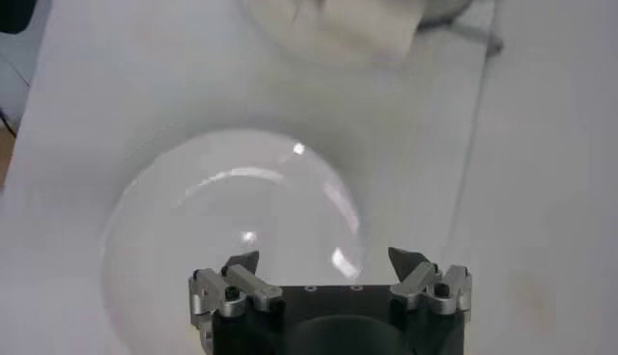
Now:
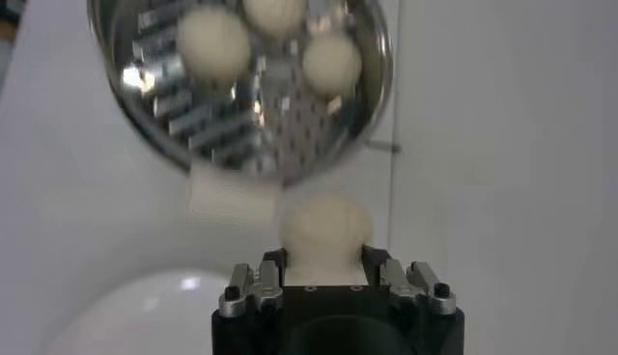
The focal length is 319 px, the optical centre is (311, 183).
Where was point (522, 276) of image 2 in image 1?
[593, 232]
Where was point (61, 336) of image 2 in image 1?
[133, 192]
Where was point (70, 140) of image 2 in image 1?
out of view
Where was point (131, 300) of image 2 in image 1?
[205, 169]
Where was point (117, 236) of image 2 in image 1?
[195, 100]
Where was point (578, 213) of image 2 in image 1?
out of view
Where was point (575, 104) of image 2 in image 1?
out of view
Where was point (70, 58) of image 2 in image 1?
out of view
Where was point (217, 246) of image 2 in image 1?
[295, 133]
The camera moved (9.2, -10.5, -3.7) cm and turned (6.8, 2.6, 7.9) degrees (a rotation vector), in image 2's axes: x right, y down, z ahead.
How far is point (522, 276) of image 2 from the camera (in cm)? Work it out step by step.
Same point in image 1: (593, 232)
Lens distortion: small
Corrected for the turn = (593, 232) rotated by (-6.8, -2.6, -7.9) degrees = (579, 231)
Disparity in x = 579 - 522 = 57 px
Pixels from centre = 579 - 311 = 268 px
Depth = (focal length * move right - pixels from centre * move ahead) / disparity = (319 * 9.2 - 268 * (-3.7)) / 57 = (2934.8 - (-991.6)) / 57 = 3926.4 / 57 = 68.9 cm
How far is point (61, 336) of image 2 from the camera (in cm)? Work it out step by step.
Same point in image 1: (133, 192)
Lens distortion: small
Corrected for the turn = (133, 192) rotated by (-6.8, -2.6, -7.9) degrees = (116, 257)
Disparity in y = 257 - 336 = -79 px
Pixels from centre = 257 - 183 = 74 px
Depth = (focal length * move down - pixels from centre * move ahead) / disparity = (319 * (-10.5) - 74 * (-3.7)) / (-79) = (-3349.5 - (-273.8)) / (-79) = -3075.7 / (-79) = 38.9 cm
